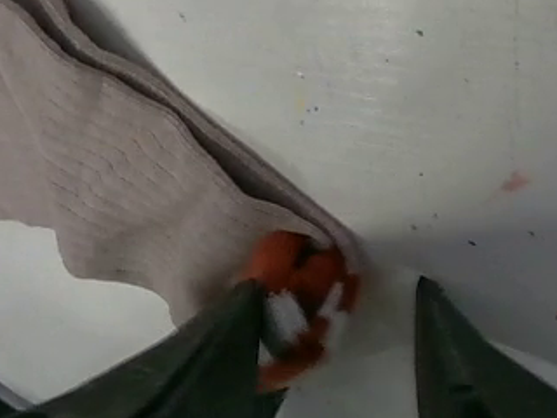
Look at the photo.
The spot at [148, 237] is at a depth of 19.3 cm.
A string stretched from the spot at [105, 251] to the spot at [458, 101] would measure 12.9 cm.
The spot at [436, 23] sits 10.8 cm from the camera.
